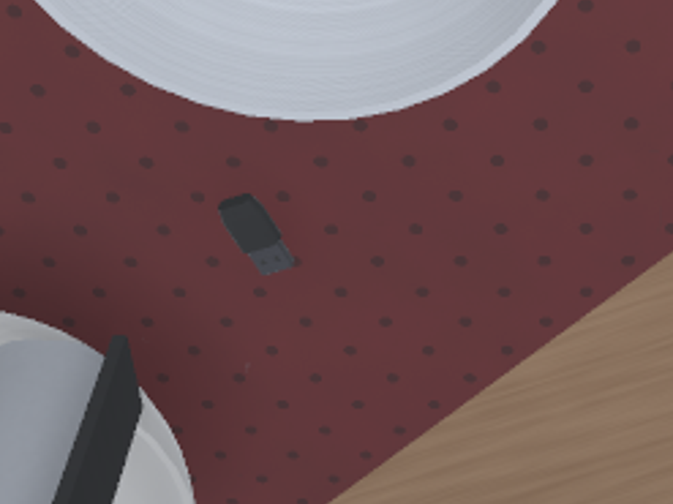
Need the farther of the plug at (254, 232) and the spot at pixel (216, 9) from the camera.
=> The plug at (254, 232)
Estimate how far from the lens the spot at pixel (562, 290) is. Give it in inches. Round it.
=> Approx. 19 inches
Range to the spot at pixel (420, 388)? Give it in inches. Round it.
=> Approx. 21 inches
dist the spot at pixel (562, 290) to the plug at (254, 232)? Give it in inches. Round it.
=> Approx. 4 inches
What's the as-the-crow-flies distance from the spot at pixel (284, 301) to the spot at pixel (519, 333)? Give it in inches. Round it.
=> Approx. 3 inches
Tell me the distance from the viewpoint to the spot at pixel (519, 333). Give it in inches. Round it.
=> Approx. 20 inches
